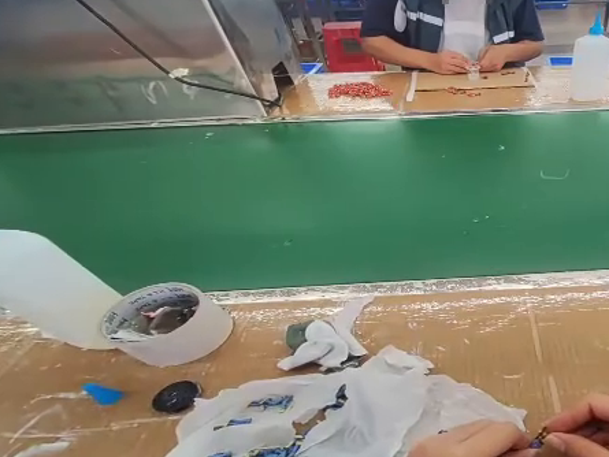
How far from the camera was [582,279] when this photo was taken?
398mm

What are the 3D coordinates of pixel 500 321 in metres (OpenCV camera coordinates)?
(0.178, 0.119, 0.384)

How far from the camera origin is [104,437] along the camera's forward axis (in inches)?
16.91

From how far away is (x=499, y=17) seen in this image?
112.2cm

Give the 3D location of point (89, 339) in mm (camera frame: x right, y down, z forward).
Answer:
(-175, 134, 492)

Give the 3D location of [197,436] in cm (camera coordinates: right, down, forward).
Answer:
(-7.6, 21.1, 37.8)

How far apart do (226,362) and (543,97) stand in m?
0.93

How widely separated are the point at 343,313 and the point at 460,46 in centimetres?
115.8

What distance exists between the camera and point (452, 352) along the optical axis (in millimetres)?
376

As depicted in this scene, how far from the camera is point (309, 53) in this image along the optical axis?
13.213 ft

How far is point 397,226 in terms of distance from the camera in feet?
3.96

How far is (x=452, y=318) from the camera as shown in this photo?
407mm

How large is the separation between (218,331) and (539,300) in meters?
0.32

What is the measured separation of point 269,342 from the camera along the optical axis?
18.36 inches

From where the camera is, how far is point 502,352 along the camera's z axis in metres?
0.36
